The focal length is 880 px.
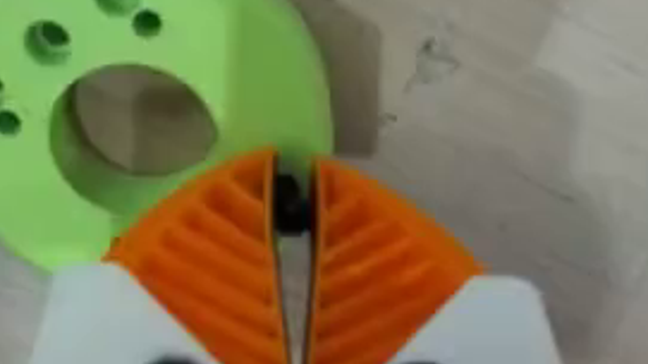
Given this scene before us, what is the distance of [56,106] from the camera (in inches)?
7.47

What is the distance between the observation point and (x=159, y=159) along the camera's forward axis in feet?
0.699

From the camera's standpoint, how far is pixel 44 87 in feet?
0.605

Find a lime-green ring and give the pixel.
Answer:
(125,92)

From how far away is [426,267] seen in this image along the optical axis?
0.562 ft

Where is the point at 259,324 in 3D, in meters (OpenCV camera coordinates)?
(-0.012, 0.027, 0.165)

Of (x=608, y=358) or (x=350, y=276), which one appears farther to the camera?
(x=608, y=358)

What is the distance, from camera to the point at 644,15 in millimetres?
206

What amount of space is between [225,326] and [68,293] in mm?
30

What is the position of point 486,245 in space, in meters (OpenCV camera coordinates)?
(0.042, 0.016, 0.234)

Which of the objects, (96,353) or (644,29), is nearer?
(96,353)

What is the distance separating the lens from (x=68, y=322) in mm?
156

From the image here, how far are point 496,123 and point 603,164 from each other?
30 mm

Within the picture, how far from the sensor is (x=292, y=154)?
0.666ft

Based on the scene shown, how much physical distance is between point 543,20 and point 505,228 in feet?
0.184

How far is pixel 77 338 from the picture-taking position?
15.3 centimetres

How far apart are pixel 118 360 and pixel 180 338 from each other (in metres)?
0.011

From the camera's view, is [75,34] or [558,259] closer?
[75,34]
